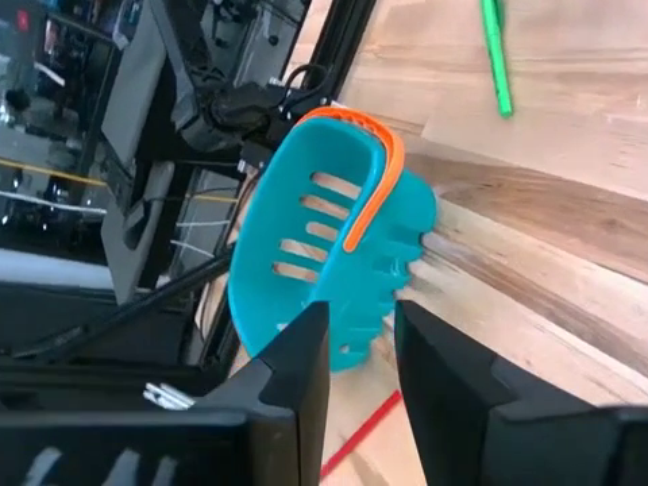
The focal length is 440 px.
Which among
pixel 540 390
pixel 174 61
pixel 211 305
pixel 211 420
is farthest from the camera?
pixel 211 305

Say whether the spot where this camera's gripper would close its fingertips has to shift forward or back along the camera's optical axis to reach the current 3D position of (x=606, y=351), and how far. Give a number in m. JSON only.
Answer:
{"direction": "forward", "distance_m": 0.140}

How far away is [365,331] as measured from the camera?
370 mm

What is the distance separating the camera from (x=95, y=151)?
325.2 cm

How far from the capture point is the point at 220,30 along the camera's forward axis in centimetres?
305.0

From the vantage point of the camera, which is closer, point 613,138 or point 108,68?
point 613,138

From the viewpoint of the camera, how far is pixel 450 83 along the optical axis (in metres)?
0.396

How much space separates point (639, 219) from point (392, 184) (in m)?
0.146

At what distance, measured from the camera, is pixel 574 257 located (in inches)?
10.83

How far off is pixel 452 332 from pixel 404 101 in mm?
396

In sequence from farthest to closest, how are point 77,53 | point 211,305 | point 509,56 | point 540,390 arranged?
point 77,53
point 211,305
point 509,56
point 540,390

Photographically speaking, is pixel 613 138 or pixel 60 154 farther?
pixel 60 154

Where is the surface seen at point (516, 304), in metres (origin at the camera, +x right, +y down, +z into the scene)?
(0.132, 0.042, 0.300)

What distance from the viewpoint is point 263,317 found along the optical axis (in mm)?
443

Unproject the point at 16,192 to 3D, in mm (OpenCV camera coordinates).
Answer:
(-2173, -358, 3076)

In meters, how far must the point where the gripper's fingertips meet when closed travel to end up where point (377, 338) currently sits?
0.300

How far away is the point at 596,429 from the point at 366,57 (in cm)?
53.3

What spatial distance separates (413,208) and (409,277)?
0.067 m

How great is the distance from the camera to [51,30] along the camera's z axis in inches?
113.71

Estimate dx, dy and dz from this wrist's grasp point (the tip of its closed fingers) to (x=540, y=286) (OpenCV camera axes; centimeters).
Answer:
(13.3, 1.1, 17.9)

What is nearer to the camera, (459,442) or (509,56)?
(459,442)

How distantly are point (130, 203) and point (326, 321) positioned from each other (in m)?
1.033

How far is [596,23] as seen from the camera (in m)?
0.296

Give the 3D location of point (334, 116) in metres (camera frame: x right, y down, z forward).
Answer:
(0.009, -0.110, 0.382)

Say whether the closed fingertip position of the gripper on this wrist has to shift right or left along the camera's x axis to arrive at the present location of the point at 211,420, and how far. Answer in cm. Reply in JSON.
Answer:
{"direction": "left", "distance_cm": 2.0}

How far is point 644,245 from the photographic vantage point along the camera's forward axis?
24.5cm

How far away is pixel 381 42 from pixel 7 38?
329.8cm
